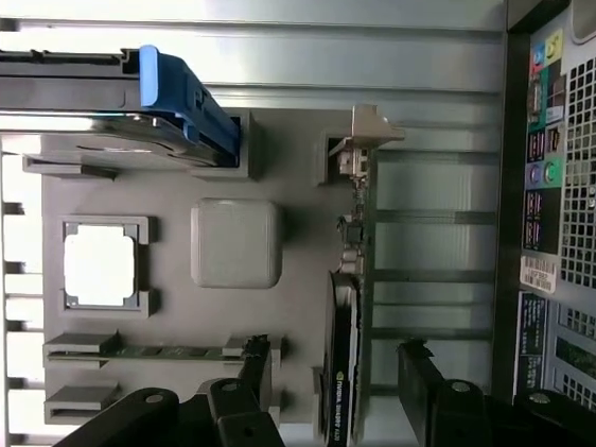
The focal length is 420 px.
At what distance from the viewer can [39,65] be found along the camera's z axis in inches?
4.87

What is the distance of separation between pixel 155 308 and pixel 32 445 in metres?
0.137

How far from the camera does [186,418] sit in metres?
0.096

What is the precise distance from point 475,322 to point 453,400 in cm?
20.2

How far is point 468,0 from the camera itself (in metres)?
0.267

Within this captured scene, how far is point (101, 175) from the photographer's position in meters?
0.260

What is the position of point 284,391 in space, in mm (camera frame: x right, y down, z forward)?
(-9, 113, 278)

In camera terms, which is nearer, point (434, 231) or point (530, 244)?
point (530, 244)

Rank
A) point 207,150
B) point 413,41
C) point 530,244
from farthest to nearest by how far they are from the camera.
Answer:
point 413,41, point 530,244, point 207,150

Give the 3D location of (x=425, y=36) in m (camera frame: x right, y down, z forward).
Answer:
(0.083, -0.122, 0.270)

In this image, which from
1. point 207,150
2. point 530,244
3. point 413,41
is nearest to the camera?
point 207,150

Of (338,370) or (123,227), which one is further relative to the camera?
(123,227)

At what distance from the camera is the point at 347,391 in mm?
201

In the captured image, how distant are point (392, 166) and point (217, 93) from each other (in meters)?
0.125

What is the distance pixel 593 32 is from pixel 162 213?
0.259 metres

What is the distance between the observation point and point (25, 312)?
0.290 meters

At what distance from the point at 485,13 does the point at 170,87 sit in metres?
0.237

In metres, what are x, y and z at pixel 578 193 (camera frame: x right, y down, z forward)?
(0.142, -0.015, 0.206)

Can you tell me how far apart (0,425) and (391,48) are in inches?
14.61

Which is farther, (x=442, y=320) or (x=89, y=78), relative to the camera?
(x=442, y=320)

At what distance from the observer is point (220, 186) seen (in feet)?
0.897

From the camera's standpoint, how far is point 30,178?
0.285 meters

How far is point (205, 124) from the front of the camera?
16.4cm
